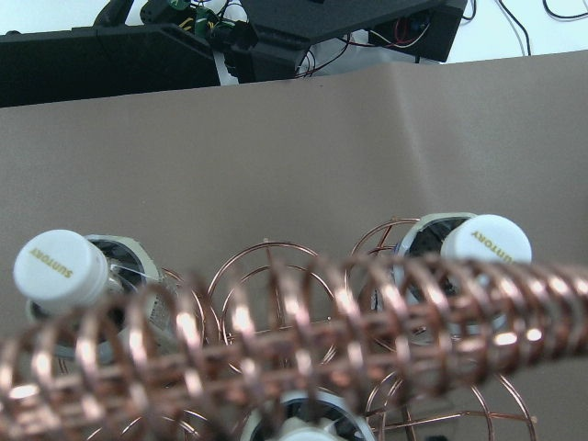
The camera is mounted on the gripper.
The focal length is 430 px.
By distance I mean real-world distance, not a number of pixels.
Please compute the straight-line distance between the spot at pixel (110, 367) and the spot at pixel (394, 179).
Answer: About 33 centimetres
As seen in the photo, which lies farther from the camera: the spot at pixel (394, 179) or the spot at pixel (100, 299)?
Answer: The spot at pixel (394, 179)
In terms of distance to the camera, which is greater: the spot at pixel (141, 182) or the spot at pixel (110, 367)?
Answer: The spot at pixel (141, 182)
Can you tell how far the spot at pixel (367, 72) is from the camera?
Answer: About 46 centimetres
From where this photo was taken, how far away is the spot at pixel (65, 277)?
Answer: About 16 centimetres
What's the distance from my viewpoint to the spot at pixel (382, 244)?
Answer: About 39 centimetres
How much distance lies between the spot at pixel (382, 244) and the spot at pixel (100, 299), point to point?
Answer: About 27 centimetres
